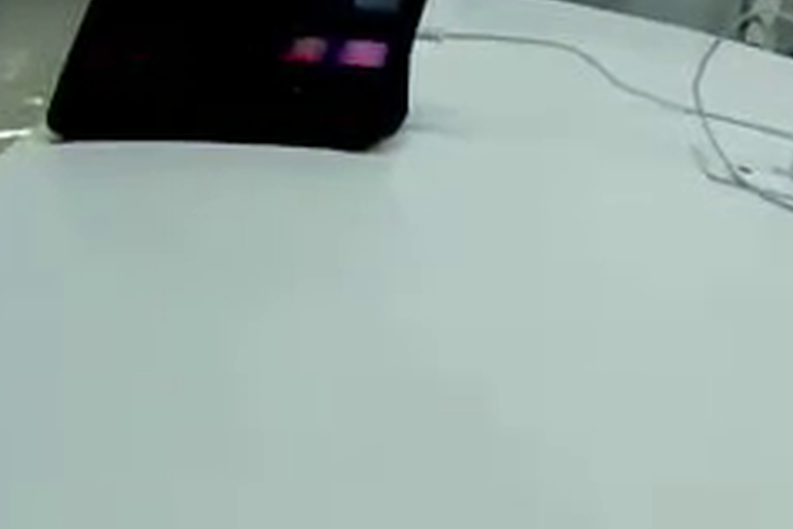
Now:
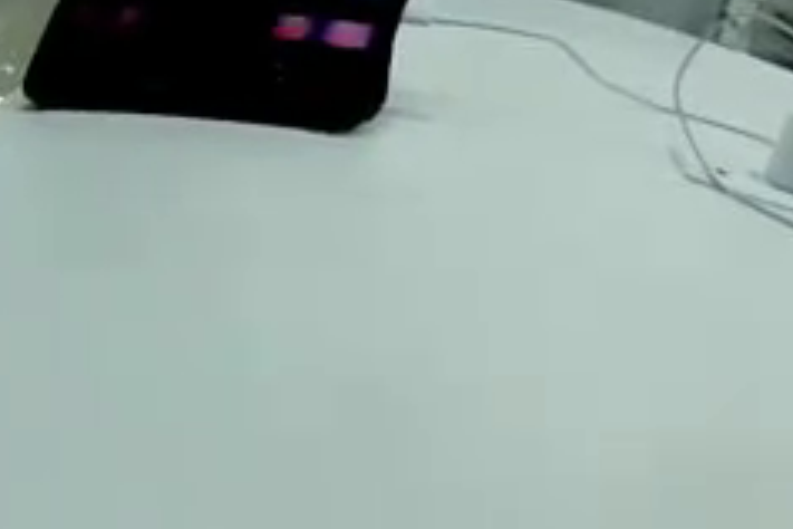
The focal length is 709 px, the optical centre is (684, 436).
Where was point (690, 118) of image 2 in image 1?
[712, 118]
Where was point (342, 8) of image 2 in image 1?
[358, 27]
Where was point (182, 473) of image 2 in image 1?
[211, 484]
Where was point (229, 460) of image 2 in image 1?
[256, 470]
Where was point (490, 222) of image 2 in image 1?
[512, 229]
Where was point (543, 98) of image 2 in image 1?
[564, 105]
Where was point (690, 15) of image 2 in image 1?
[710, 14]
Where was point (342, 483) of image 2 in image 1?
[367, 489]
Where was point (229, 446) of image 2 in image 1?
[256, 457]
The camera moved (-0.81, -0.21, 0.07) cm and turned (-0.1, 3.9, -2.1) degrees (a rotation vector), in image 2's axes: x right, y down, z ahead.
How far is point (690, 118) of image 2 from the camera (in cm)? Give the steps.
Same point in image 1: (712, 118)
Lens distortion: too large to triangulate
Depth by eye ≈ 54.7 cm
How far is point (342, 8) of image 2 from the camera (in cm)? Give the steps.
Same point in image 1: (358, 27)
Lens distortion: too large to triangulate
Depth by eye ≈ 30.2 cm
